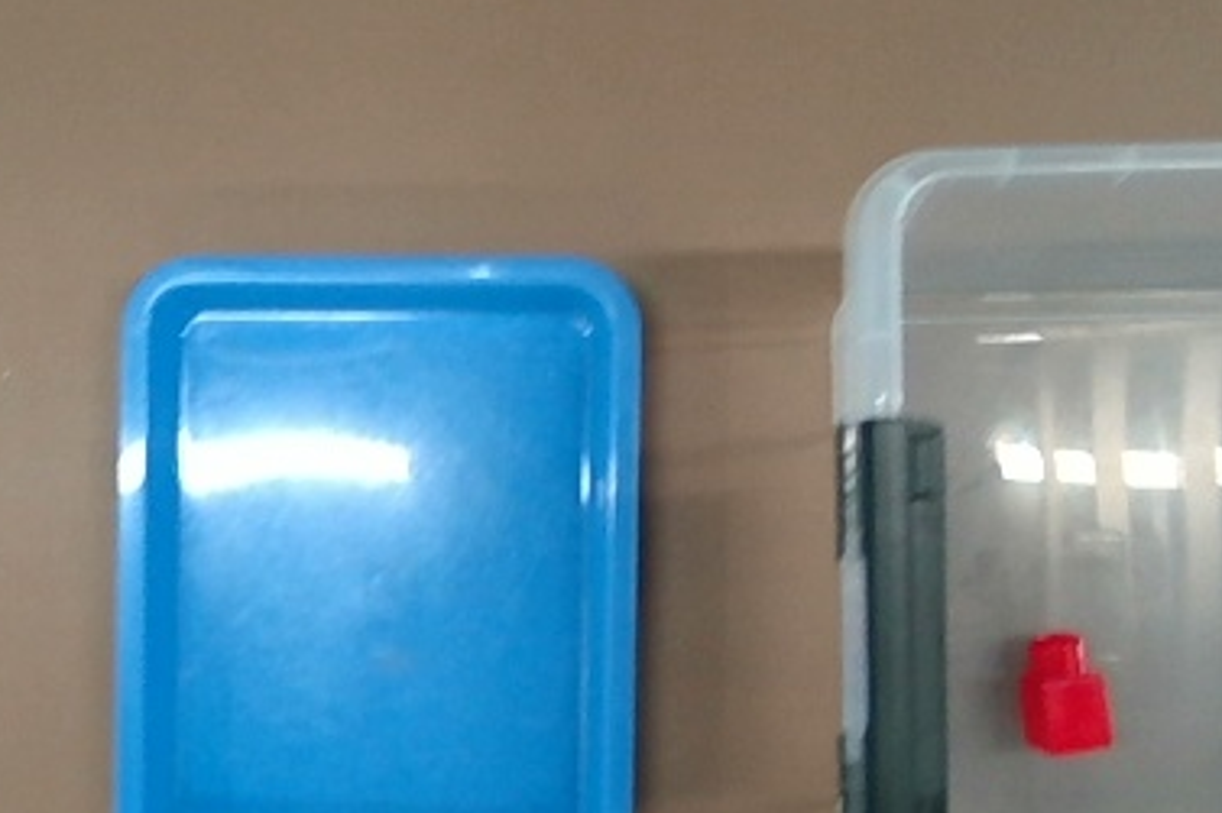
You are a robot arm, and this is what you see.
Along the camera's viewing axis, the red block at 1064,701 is 61 centimetres out.
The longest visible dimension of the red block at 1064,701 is 6 centimetres.
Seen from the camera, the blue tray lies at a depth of 66 centimetres.
